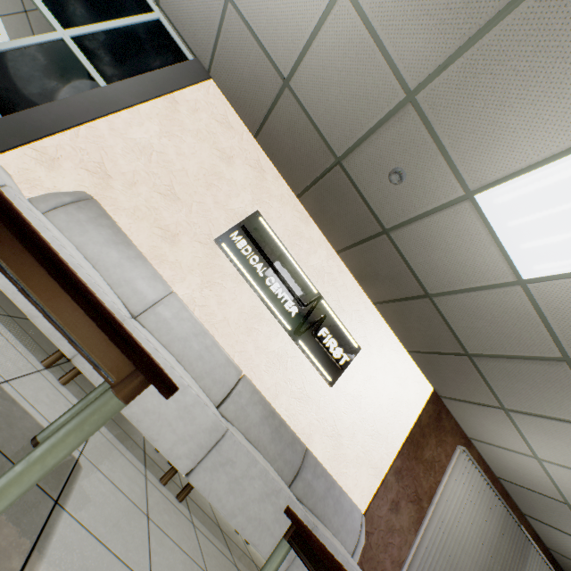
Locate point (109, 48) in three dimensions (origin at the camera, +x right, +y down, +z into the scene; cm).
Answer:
(-209, -281, 339)

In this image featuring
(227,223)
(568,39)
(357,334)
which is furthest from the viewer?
(357,334)

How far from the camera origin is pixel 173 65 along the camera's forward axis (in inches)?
142

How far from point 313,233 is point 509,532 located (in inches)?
239

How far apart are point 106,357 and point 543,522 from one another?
302 inches

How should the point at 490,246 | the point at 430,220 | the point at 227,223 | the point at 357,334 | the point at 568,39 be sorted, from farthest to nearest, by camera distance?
the point at 357,334 → the point at 227,223 → the point at 430,220 → the point at 490,246 → the point at 568,39

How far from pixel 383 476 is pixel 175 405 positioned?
3.42 m

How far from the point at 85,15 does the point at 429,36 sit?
3846mm

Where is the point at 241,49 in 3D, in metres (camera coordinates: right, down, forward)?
(-0.50, -2.69, 3.25)

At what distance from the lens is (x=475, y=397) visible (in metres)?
4.20

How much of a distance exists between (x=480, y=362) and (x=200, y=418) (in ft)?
11.6

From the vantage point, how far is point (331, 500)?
3.37 m

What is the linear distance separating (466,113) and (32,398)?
341 centimetres

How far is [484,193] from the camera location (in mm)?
2488

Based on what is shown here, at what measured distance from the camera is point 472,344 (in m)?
3.62

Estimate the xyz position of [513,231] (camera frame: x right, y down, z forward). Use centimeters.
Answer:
(201, -48, 252)

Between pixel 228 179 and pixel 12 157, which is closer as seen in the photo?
pixel 12 157

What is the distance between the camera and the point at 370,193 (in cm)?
326

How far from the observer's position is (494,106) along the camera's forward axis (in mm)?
2094

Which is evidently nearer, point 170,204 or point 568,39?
point 568,39

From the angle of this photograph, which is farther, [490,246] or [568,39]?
[490,246]

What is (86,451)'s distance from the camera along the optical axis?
1.52m

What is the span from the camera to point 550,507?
15.1ft
